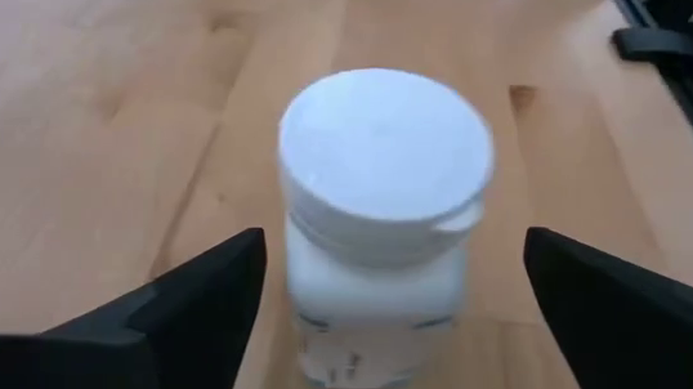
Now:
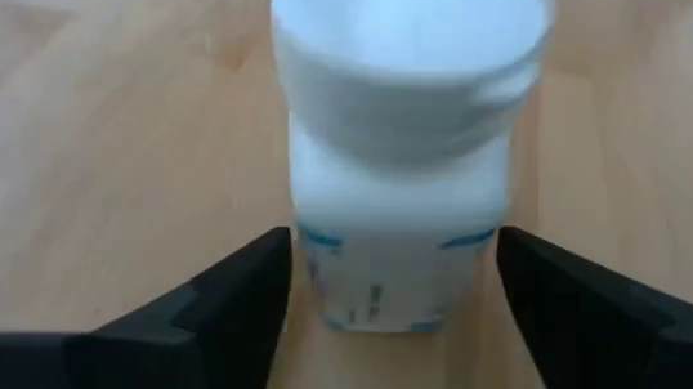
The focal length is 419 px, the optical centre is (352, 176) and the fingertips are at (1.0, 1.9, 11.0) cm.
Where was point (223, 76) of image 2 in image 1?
[101, 121]
